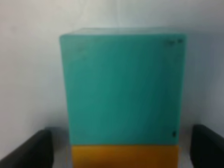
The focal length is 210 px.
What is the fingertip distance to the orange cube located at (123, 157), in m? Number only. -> 0.029
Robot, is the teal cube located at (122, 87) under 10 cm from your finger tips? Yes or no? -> Yes
